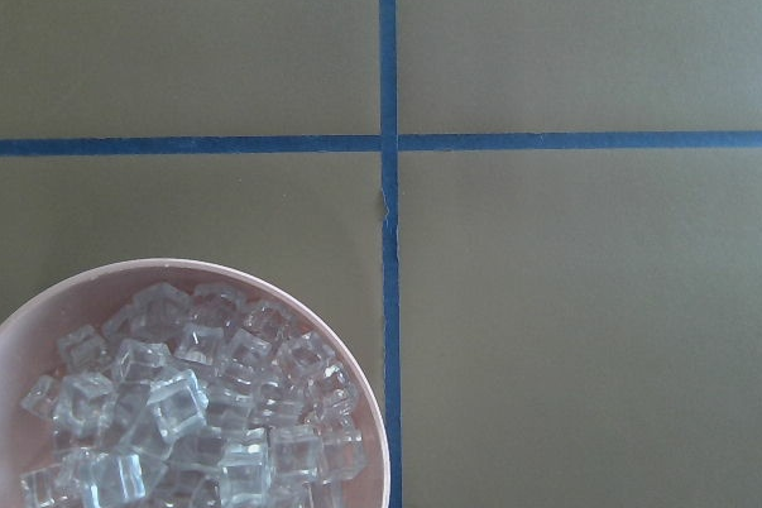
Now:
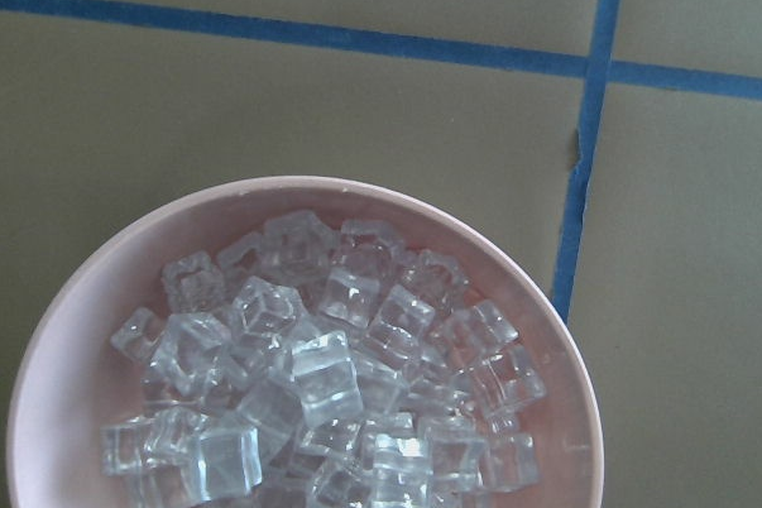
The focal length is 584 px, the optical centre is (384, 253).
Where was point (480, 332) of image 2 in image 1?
[309, 357]
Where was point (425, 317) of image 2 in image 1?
[265, 351]
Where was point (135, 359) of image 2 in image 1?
[42, 416]
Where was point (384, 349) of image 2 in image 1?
[236, 380]
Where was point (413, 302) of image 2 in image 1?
[254, 341]
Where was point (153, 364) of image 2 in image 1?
[55, 418]
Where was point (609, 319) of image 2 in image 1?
[432, 332]
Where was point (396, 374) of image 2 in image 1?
[246, 398]
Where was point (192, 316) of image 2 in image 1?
[84, 376]
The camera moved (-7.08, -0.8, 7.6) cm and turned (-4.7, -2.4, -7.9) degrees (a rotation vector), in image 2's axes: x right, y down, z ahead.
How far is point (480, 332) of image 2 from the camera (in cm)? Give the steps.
In image 1: (309, 357)
Lens distortion: small
Corrected for the turn = (309, 357) rotated by (4.7, 2.4, 7.9) degrees = (324, 299)
Disparity in x = 324 - 480 = -156 px
Pixels from centre = 324 - 384 = -60 px
Depth = (focal length * move right - pixels from centre * move ahead) / disparity = (584 * (-7.08) - (-60) * 7.6) / (-156) = (-4134.72 - (-456)) / (-156) = -3678.72 / (-156) = 23.6 cm
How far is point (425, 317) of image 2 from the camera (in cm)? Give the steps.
In image 1: (265, 351)
Lens distortion: small
Corrected for the turn = (265, 351) rotated by (4.7, 2.4, 7.9) degrees = (282, 287)
Disparity in x = 282 - 425 = -143 px
Pixels from centre = 282 - 384 = -102 px
Depth = (focal length * move right - pixels from centre * move ahead) / disparity = (584 * (-7.08) - (-102) * 7.6) / (-143) = (-4134.72 - (-775.2)) / (-143) = -3359.52 / (-143) = 23.5 cm
